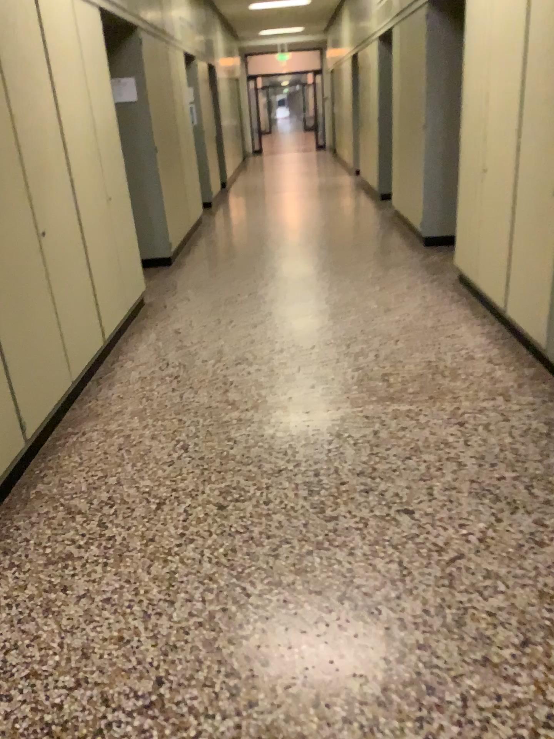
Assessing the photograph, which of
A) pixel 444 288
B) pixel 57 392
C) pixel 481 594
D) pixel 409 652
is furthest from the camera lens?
pixel 444 288

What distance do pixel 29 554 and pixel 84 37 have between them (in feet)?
10.0

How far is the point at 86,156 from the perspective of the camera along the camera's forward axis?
3.75 m

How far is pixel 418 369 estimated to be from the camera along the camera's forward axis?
349 cm

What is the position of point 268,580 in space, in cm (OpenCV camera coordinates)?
(-2, 74, 204)

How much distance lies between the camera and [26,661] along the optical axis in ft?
5.90

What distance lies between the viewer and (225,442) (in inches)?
114

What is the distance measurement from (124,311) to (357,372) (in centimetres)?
192

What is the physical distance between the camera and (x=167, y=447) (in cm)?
288

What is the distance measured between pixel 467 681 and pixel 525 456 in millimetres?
1204

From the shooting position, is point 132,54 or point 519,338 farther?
point 132,54

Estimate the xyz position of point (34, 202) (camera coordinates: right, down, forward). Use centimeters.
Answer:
(-118, -78, 295)

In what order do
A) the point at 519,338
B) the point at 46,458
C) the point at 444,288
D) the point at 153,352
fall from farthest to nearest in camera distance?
1. the point at 444,288
2. the point at 153,352
3. the point at 519,338
4. the point at 46,458

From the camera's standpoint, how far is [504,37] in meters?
3.56

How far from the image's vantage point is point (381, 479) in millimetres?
2525

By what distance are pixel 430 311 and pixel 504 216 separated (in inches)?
36.3

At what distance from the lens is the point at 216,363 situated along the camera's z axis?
3.82 meters

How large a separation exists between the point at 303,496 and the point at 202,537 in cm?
45

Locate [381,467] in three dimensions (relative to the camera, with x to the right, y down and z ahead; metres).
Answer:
(0.45, 0.46, 2.60)

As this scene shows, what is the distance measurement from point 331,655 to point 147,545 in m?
0.83

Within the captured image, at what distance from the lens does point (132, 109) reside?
4.87 meters

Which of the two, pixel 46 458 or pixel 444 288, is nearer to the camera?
pixel 46 458

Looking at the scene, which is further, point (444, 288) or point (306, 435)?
point (444, 288)
